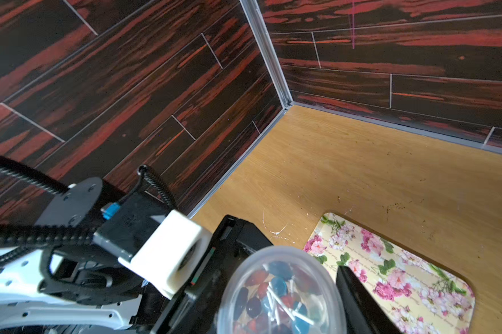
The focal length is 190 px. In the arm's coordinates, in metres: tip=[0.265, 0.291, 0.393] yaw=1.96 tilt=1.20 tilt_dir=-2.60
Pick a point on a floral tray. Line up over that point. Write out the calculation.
Floral tray: at (423, 297)
Where the gripper would land: (351, 329)
Error right in the picture ≈ 0.135 m
Error up in the picture ≈ 0.042 m
Picture right, in the arm's axes = (cos(yaw), sin(yaw)) = (cos(1.96), sin(1.96)) = (-0.379, 0.925)
Picture up, in the arm's axes = (-sin(yaw), cos(yaw)) = (-0.925, -0.379)
Move = error right * picture right + error up * picture up = 0.135 * (-0.379, 0.925) + 0.042 * (-0.925, -0.379) = (-0.090, 0.109) m
Target = tip + move = (0.265, 0.291) + (-0.090, 0.109) = (0.175, 0.400) m
Distance to move = sqrt((-0.090)^2 + 0.109^2) = 0.141 m
Lined up before the move (within 0.02 m)? 0.141 >= 0.02, so no
